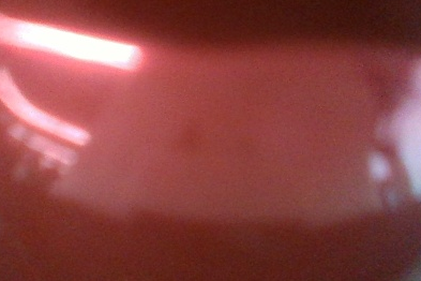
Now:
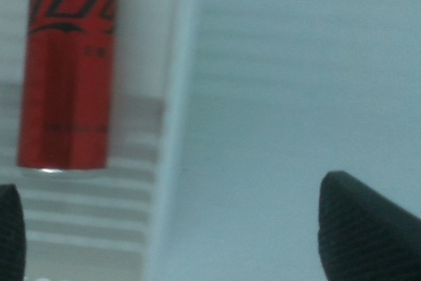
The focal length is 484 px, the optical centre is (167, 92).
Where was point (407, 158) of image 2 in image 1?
out of view
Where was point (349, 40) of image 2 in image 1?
out of view
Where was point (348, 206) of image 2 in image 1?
on the gripper
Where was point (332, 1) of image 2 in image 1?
out of view
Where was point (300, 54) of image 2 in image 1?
out of view
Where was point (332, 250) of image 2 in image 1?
on the gripper
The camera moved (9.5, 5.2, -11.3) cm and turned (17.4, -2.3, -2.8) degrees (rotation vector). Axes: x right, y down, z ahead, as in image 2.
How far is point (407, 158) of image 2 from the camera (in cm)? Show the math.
In image 1: out of view, so can't triangulate
Depth ≈ 32.7 cm
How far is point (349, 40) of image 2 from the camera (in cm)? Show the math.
In image 1: out of view, so can't triangulate
Depth ≈ 33.8 cm
